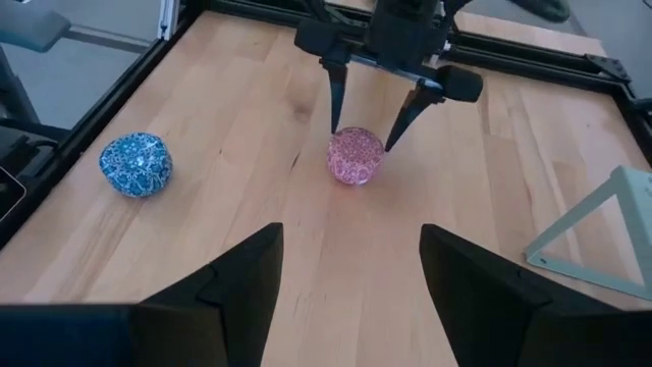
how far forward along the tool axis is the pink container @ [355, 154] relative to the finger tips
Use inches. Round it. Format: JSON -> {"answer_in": 10}
